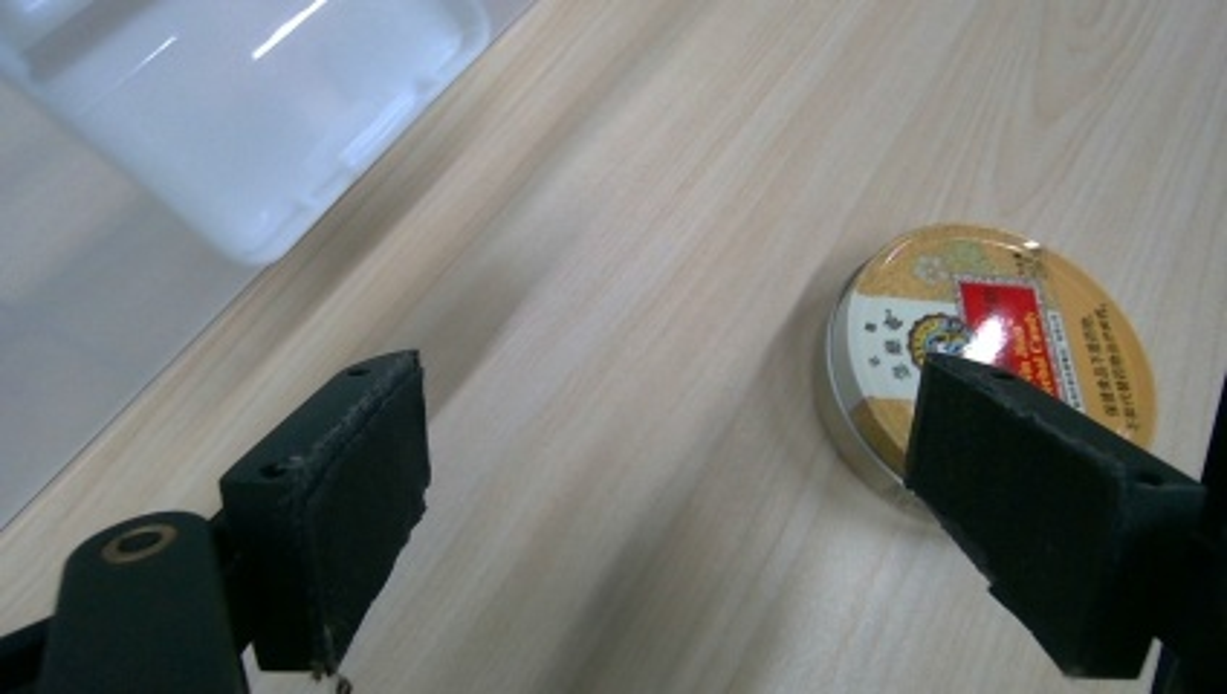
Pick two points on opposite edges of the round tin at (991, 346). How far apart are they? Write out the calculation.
Actual span ≈ 7.2 cm
Edges: (819, 385), (1124, 316)
Span in the image = √((1124 − 819)² + (385 − 316)²) = 313 px
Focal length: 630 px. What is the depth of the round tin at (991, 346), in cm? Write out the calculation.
Depth = focal length × actual span / span in the image = 630 × 7.2 / 313 = 14.5 cm
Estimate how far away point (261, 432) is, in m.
0.147
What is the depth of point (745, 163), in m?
0.186
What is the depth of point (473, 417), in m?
0.151
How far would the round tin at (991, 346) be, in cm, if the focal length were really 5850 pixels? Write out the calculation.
Depth = focal length × actual span / span in the image = 5850 × 7.2 / 313 = 134.6 cm
